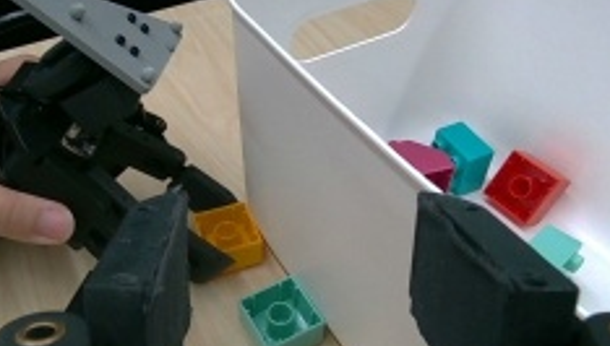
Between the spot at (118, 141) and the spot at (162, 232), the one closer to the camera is the spot at (162, 232).
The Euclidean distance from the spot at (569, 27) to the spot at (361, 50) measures 0.107 m.
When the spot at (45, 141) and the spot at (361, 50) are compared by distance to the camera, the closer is the spot at (45, 141).
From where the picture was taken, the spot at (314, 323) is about 0.277 m away.
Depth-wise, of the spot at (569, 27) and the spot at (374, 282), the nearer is the spot at (374, 282).
